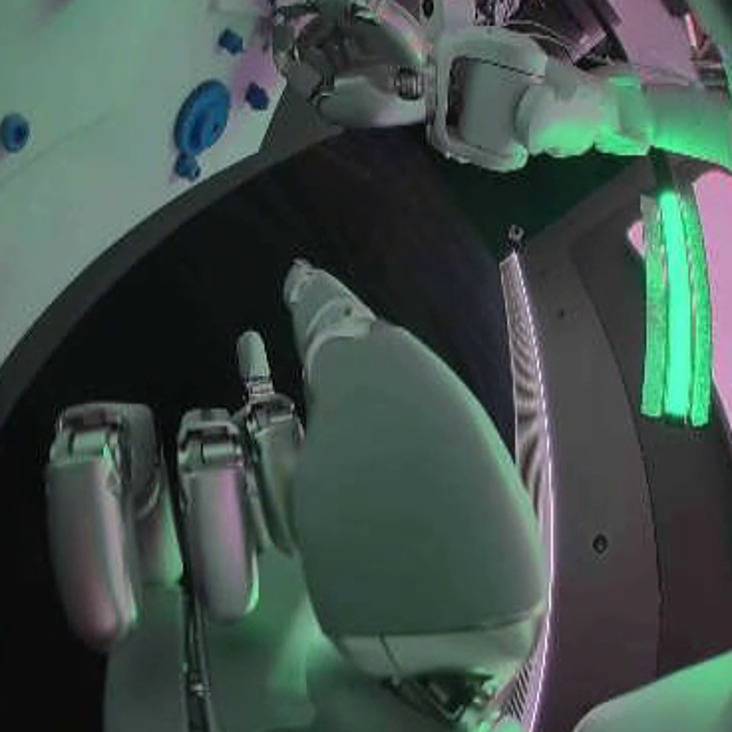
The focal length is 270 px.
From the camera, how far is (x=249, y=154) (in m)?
0.312

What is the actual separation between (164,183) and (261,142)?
0.192 m

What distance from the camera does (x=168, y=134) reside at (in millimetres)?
153

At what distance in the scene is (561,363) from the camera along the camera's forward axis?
166.8 centimetres

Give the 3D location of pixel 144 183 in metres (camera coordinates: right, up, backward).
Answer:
(-0.189, 0.134, -0.163)

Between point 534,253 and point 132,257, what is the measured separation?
3120 mm

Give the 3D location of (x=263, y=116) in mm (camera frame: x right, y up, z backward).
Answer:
(-122, 261, -273)

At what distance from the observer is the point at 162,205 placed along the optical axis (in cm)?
20.4

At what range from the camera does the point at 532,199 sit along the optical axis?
7.797 feet

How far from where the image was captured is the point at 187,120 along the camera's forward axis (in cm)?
15.3

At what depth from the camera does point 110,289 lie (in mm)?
200

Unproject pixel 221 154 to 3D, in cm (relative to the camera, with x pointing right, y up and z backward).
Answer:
(-16.3, 20.6, -25.1)

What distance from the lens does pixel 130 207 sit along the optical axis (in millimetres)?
162

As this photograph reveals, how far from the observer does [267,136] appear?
333 millimetres
